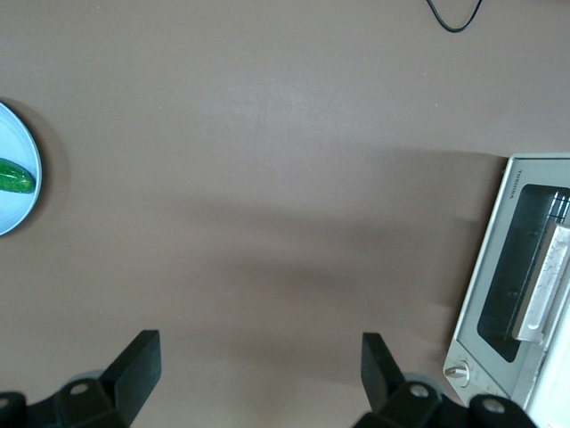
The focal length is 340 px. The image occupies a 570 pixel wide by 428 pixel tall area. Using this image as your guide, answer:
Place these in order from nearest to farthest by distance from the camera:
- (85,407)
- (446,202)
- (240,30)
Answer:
(85,407)
(240,30)
(446,202)

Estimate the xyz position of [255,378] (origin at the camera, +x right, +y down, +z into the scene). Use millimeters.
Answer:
(-58, 282, 588)

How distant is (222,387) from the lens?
1.938 ft

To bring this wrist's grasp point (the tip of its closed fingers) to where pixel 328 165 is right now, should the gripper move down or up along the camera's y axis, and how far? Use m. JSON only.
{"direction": "up", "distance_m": 0.130}

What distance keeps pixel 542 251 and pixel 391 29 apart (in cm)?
36.3

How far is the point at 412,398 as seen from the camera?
9.1cm

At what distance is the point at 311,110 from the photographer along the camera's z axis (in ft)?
1.71

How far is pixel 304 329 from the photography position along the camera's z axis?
0.57 metres

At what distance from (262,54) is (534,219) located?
17.21 inches

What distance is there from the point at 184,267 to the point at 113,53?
0.34 m

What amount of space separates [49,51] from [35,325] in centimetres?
44.0

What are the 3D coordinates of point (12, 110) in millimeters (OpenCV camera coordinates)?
(-419, -159, 516)

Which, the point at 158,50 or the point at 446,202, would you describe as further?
the point at 446,202

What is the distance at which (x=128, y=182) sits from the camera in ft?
1.75

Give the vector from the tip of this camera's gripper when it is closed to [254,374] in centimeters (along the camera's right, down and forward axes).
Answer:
(-5.0, 22.2, 43.2)

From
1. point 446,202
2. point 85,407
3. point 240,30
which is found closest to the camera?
point 85,407

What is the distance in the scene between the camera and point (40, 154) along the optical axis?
1.728 ft

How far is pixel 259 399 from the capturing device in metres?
0.59

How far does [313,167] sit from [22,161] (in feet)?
1.47

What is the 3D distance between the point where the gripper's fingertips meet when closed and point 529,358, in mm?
379

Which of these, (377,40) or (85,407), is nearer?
(85,407)

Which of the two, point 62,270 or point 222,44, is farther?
point 62,270

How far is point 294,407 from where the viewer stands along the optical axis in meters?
0.60

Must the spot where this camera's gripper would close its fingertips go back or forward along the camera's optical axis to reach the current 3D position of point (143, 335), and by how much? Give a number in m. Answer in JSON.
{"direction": "back", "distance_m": 0.027}

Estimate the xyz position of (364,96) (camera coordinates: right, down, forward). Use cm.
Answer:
(11.4, -17.8, 51.7)

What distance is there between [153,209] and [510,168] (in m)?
0.54

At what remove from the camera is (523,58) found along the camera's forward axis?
1.673ft
